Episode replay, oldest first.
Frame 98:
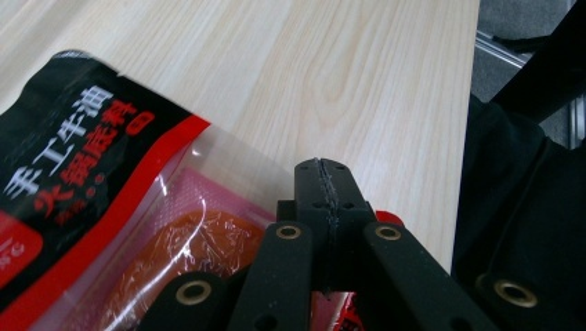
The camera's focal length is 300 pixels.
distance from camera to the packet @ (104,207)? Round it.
About 10 cm

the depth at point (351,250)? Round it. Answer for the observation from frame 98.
About 8 cm

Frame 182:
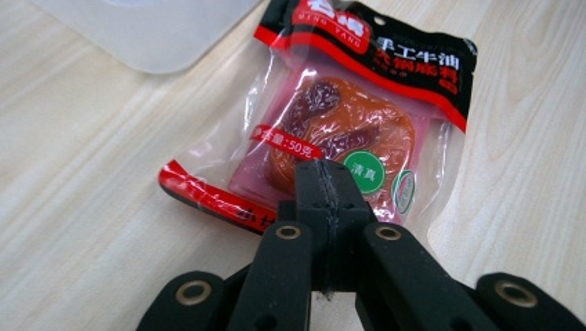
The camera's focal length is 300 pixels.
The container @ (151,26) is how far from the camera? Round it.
About 15 cm

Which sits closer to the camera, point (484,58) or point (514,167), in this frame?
Point (514,167)

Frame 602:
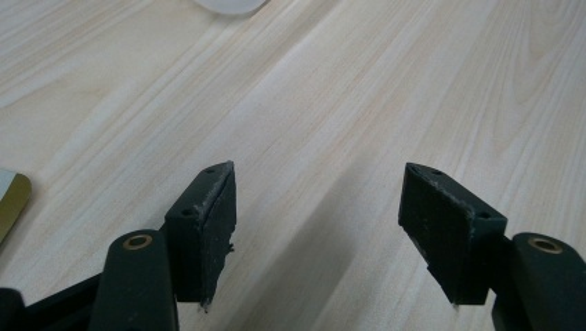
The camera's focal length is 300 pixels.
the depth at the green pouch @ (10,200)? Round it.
About 11 cm

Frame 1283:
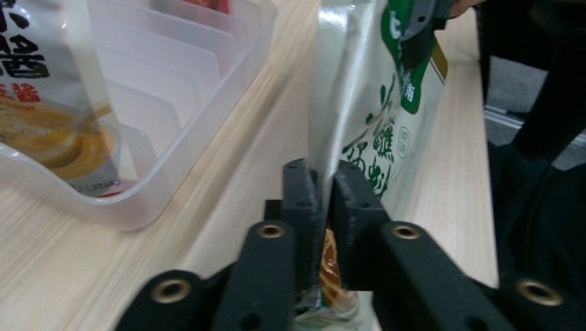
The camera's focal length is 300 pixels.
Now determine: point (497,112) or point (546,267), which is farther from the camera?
Point (497,112)

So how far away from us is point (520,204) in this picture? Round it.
About 28 cm

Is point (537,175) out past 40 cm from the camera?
No

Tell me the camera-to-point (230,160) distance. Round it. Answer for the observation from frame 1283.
About 23 cm

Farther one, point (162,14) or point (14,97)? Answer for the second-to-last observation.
Point (162,14)

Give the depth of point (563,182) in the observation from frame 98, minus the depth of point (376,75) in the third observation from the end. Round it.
5 cm

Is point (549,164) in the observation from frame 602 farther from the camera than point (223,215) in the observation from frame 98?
Yes

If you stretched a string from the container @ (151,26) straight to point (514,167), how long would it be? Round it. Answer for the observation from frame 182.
About 20 cm

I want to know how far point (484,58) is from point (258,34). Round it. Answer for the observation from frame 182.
About 14 cm

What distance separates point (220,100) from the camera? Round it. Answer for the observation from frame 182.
About 15 cm

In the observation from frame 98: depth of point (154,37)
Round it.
About 13 cm

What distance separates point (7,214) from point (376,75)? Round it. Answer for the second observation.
About 17 cm

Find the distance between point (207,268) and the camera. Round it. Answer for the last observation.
About 18 cm

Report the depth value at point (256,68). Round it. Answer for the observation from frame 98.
About 14 cm

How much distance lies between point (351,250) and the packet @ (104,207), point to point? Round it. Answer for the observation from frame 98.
About 8 cm

